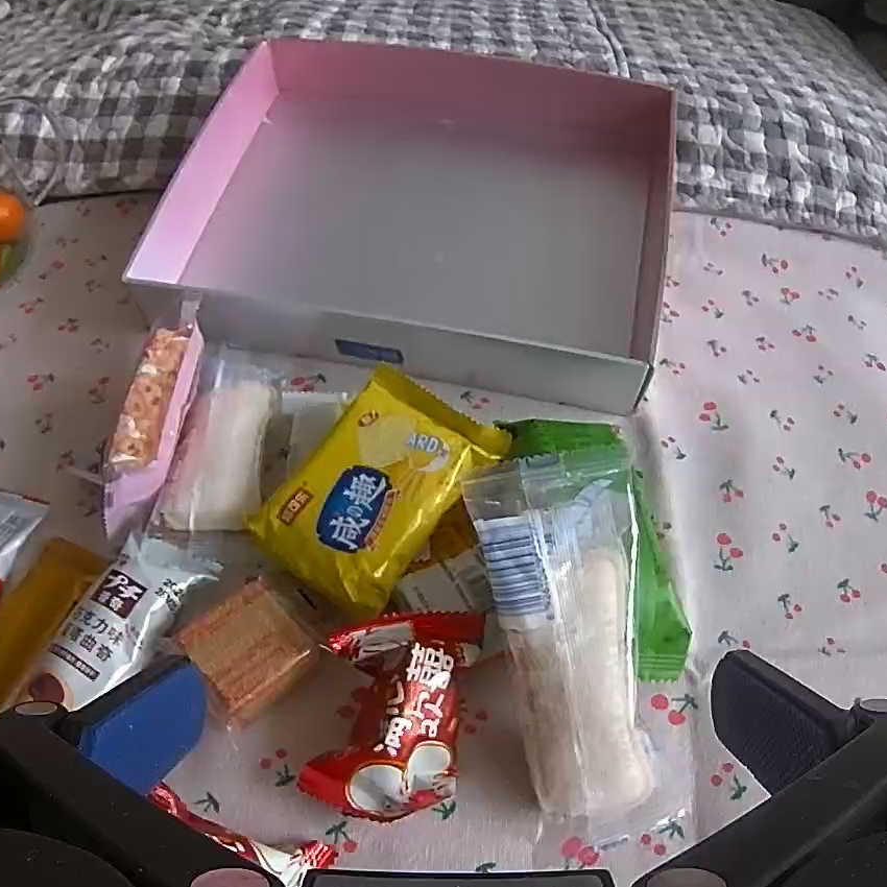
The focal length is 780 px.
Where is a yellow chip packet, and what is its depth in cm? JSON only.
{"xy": [357, 510], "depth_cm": 27.7}
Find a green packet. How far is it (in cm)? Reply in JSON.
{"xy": [658, 619], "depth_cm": 25.1}
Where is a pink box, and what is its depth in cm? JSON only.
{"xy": [433, 214], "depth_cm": 41.4}
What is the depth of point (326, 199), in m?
0.42
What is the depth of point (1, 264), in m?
0.41
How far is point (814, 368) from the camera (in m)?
0.39
